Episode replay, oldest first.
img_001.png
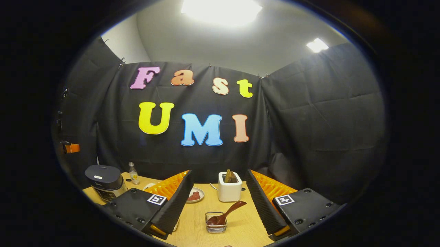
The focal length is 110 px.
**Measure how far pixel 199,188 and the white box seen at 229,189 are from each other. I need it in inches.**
9.8

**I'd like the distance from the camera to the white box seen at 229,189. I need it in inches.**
19.1

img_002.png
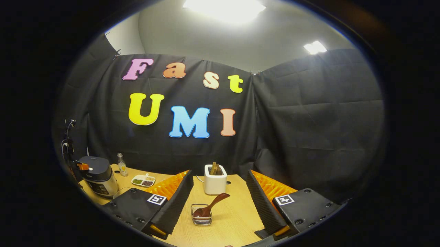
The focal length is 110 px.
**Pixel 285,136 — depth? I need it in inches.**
30.8

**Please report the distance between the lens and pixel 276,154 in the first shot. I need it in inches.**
36.6

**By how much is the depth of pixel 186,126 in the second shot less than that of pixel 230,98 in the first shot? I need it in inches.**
6.1

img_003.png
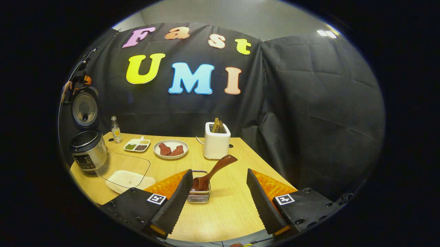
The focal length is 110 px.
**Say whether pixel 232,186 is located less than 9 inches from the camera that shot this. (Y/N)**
N

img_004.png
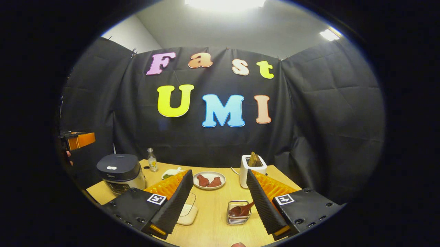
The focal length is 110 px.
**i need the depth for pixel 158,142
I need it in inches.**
33.8

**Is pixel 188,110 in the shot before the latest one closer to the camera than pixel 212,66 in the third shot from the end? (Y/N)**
Y

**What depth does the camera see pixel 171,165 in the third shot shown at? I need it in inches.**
17.4

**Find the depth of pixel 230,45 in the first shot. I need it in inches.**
57.1

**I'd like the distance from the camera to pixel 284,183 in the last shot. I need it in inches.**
18.9

